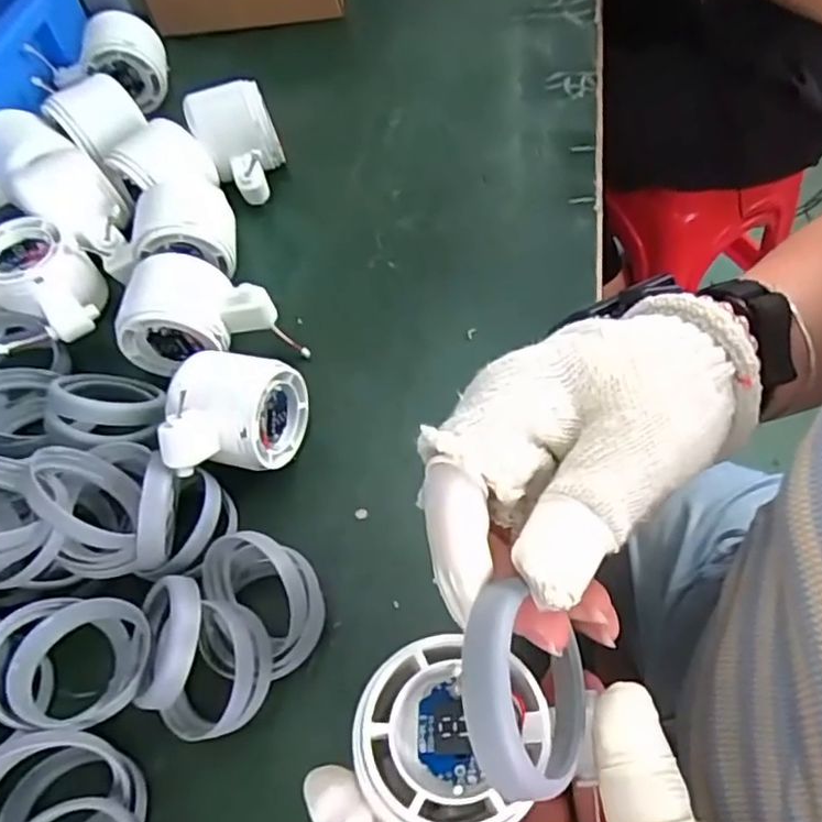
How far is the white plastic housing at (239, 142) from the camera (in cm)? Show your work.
Endpoints: (214, 86), (261, 205)
Actual size ≈ 9.0 cm
Size in the image = sqrt((261 - 214)^2 + (205 - 86)^2) = 128 px
Focal length ≈ 690 px
Distance from the camera = focal length * actual size / size in the image = 690 * 9.0 / 128 = 48.5 cm
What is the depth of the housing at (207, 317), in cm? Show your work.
Endpoints: (114, 332), (276, 307)
Actual size ≈ 9.6 cm
Size in the image = sqrt((276 - 114)^2 + (332 - 307)^2) = 164 px
Distance from the camera = focal length * actual size / size in the image = 690 * 9.6 / 164 = 40.4 cm
